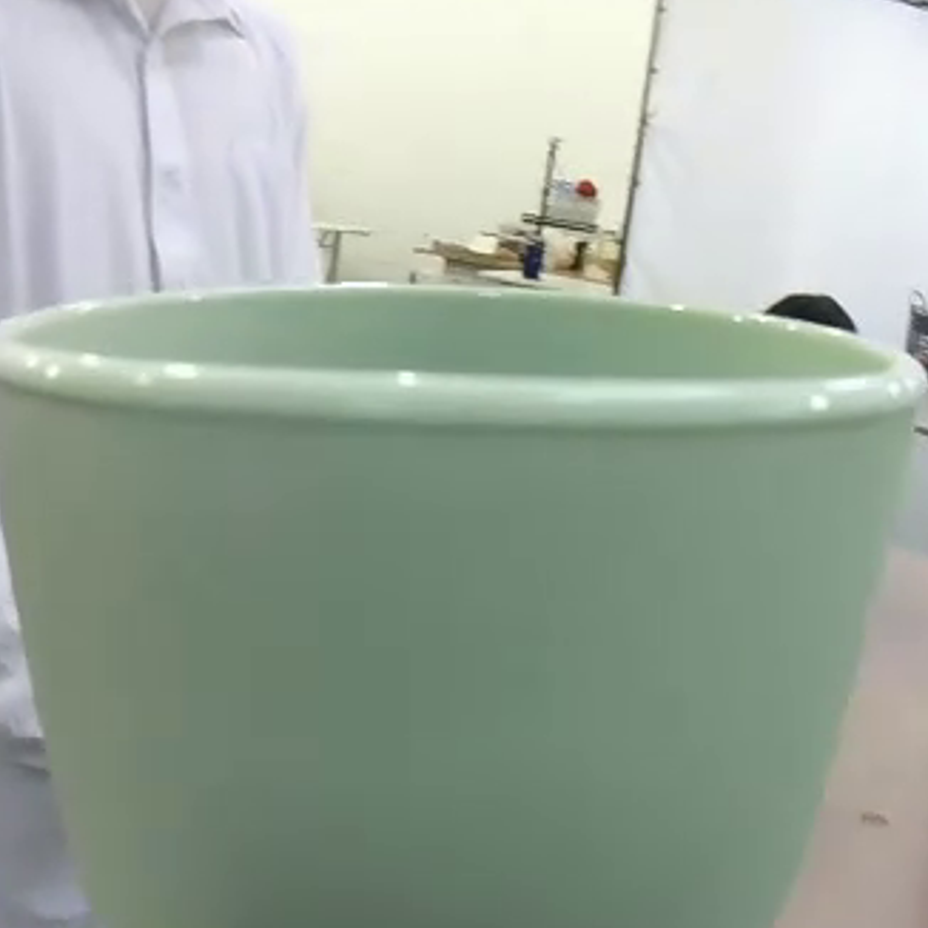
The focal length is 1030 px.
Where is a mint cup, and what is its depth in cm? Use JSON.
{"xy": [445, 602], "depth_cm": 5.6}
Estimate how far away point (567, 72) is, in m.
4.858
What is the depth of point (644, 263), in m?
3.331
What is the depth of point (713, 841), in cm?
7.0
